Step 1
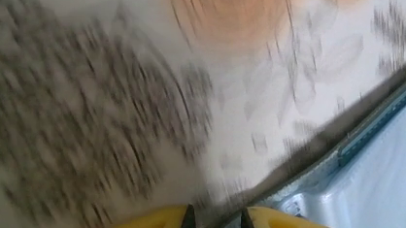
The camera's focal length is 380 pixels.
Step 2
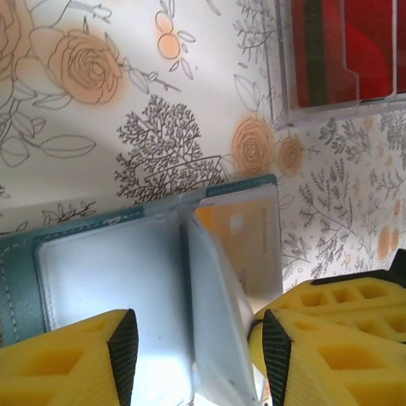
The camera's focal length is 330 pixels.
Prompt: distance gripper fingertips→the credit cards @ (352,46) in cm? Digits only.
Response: 18.0

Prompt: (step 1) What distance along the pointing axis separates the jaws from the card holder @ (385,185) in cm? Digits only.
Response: 3.2

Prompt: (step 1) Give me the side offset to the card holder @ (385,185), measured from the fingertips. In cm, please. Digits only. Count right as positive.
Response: +5.7

